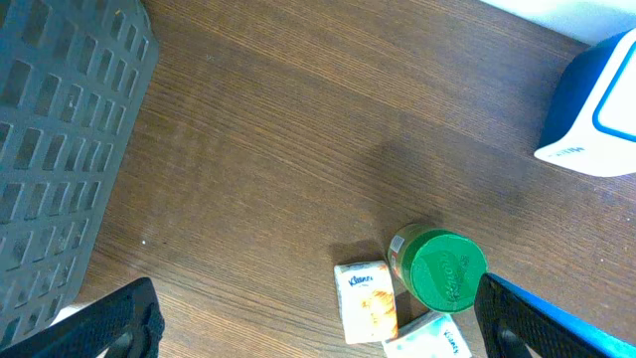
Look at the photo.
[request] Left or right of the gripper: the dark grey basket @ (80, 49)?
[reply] left
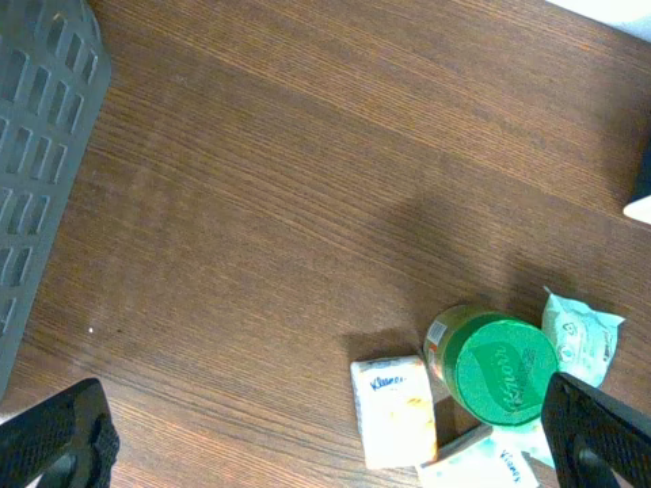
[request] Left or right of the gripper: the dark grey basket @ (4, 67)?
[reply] left
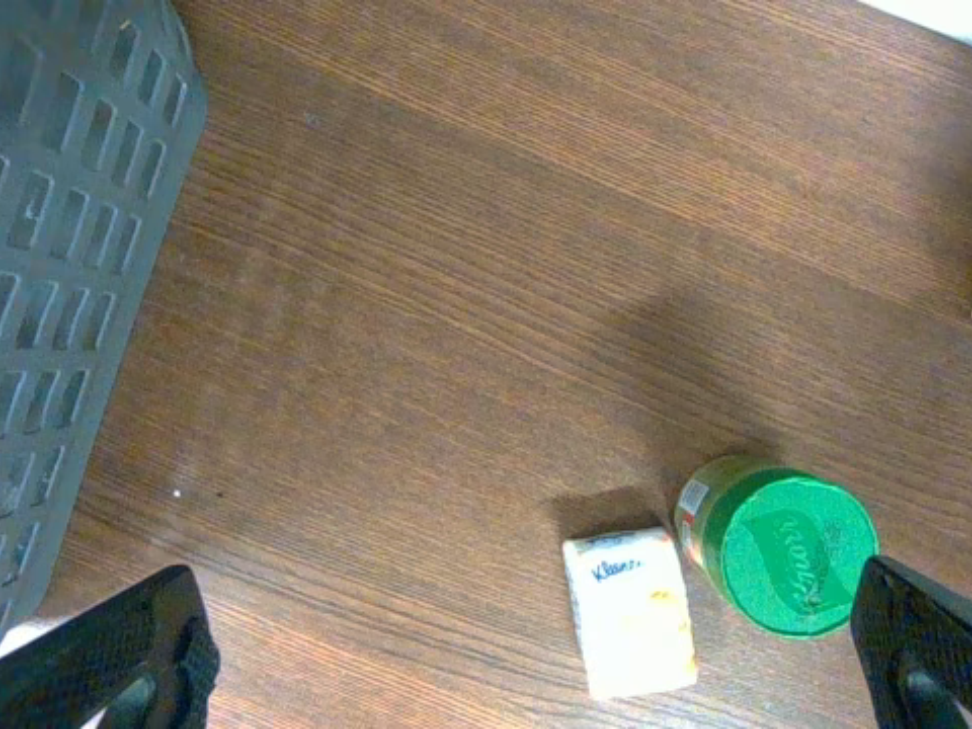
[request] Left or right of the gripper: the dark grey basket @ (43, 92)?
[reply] left
